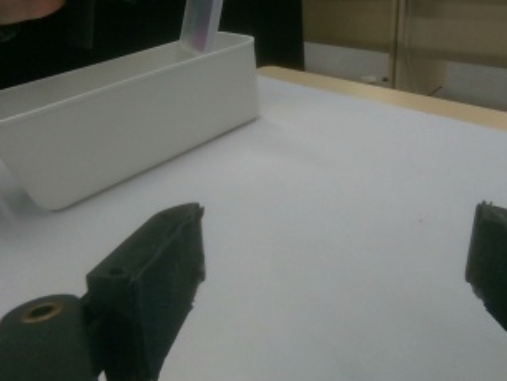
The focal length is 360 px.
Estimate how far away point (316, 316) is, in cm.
22.2
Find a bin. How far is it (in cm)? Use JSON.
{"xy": [118, 125], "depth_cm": 33.8}
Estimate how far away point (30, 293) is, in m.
0.26
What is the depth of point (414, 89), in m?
1.92
